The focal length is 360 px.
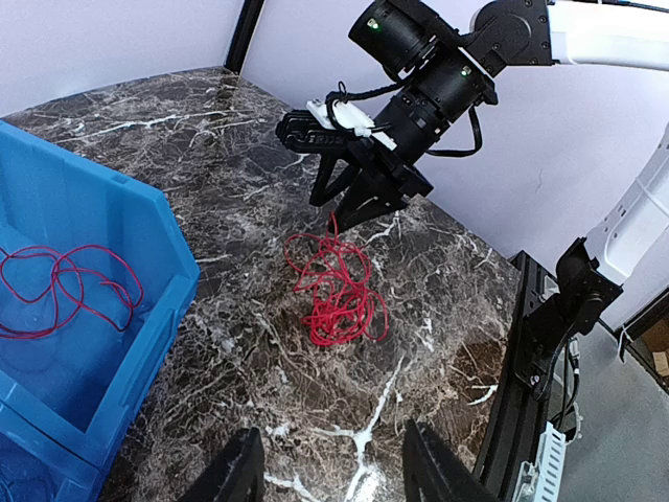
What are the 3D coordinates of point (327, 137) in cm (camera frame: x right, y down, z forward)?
(0.1, -8.7, 26.3)

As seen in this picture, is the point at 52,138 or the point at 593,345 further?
the point at 593,345

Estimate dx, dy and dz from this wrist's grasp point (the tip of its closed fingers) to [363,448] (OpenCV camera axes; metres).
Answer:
(0.027, 0.101, 0.163)

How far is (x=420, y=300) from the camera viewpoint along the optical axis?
15.71 inches

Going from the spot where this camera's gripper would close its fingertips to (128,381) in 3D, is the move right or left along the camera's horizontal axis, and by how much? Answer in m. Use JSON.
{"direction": "left", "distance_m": 0.115}

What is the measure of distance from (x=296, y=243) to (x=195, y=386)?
19.3cm

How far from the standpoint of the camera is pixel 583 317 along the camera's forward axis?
1.113 ft

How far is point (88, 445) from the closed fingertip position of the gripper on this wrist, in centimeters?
13.3

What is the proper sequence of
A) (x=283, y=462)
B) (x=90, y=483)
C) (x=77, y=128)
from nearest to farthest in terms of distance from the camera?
1. (x=90, y=483)
2. (x=283, y=462)
3. (x=77, y=128)

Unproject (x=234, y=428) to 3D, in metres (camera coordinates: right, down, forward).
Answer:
(-0.066, 0.126, 0.231)

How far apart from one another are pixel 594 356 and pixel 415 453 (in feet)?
1.92

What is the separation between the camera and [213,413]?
233 mm

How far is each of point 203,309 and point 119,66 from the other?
493mm

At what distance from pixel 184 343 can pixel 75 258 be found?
0.12 metres

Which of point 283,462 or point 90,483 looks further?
point 283,462

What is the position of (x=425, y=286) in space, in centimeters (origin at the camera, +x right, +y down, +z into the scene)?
(12.1, 4.0, 42.1)

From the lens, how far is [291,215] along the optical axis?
1.362ft

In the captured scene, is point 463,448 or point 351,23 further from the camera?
point 351,23

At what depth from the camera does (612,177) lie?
0.46 metres

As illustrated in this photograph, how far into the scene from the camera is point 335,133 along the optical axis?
26.5cm

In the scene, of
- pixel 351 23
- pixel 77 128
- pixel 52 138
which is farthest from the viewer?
pixel 351 23

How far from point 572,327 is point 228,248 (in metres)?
0.40

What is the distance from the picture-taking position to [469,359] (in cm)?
36.4

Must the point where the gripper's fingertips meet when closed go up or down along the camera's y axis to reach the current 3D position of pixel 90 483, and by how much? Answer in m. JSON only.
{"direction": "down", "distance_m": 0.062}

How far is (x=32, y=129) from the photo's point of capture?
0.34 m

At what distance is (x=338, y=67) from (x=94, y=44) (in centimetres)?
44.4

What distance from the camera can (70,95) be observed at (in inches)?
16.37
